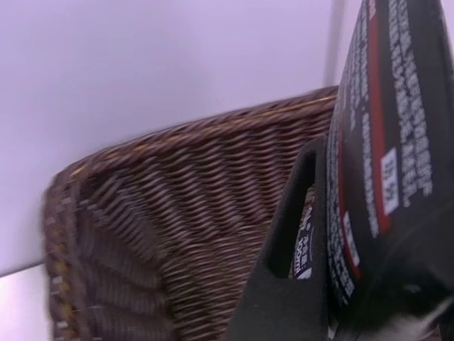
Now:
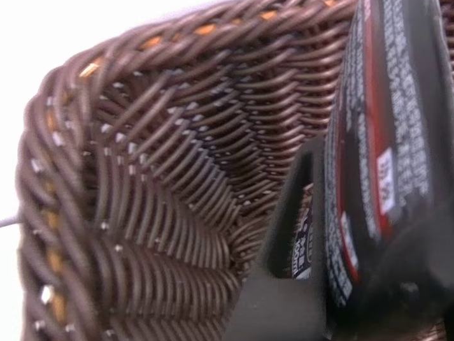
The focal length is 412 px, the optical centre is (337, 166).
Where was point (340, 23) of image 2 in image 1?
[216, 138]
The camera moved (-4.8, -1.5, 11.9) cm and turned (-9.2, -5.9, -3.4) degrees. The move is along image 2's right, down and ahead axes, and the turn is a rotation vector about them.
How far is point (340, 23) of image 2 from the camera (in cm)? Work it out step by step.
In image 1: (216, 138)
Lens distortion: small
Without the rotation = (216, 138) rotated by (9.2, 5.9, 3.4) degrees = (262, 66)
Disparity in x = 262 - 340 = -78 px
Pixels from centre = 262 - 337 = -75 px
Depth = (focal length * move right - pixels from centre * move ahead) / disparity = (412 * (-4.8) - (-75) * 11.9) / (-78) = (-1977.6 - (-892.5)) / (-78) = -1085.1 / (-78) = 13.9 cm
